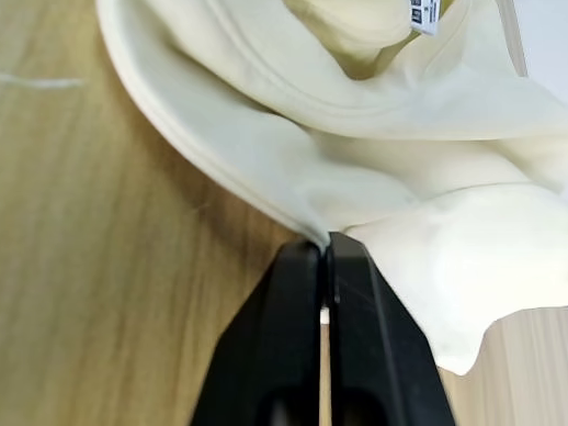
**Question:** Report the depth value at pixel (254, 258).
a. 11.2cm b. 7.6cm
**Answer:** a

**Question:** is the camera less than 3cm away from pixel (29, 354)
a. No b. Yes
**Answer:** a

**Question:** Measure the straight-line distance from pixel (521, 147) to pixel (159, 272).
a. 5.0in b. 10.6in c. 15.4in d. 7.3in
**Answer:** d

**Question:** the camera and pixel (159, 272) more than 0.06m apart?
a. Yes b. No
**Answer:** a

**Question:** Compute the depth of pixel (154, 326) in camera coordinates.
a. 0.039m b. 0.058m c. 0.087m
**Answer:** c

